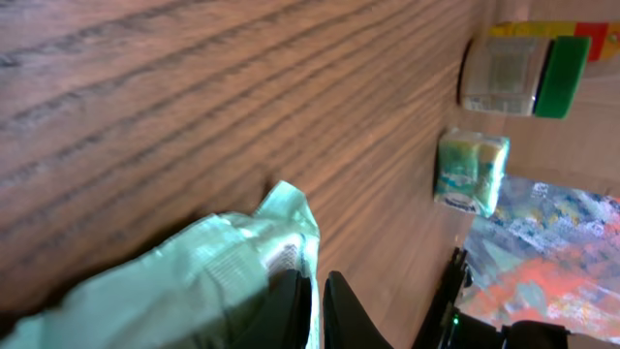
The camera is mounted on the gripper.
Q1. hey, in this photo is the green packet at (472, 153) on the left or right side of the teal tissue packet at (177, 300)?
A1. right

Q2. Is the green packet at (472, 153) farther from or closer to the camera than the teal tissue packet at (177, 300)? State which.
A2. farther

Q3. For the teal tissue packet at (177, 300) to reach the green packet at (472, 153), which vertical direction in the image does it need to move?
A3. up

